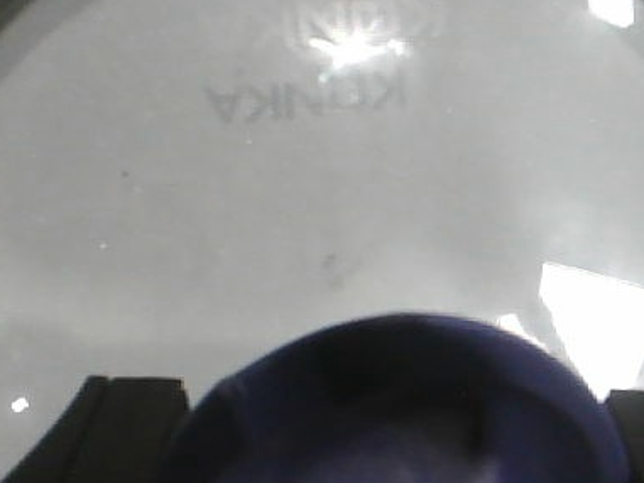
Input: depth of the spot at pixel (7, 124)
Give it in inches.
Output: 5.8
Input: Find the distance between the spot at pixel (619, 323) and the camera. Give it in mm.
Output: 163
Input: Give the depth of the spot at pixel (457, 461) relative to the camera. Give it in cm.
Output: 10.3
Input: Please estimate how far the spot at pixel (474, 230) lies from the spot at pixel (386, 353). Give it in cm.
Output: 6.5
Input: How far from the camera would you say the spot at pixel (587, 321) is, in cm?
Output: 16.2
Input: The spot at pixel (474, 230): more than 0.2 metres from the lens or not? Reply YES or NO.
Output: NO
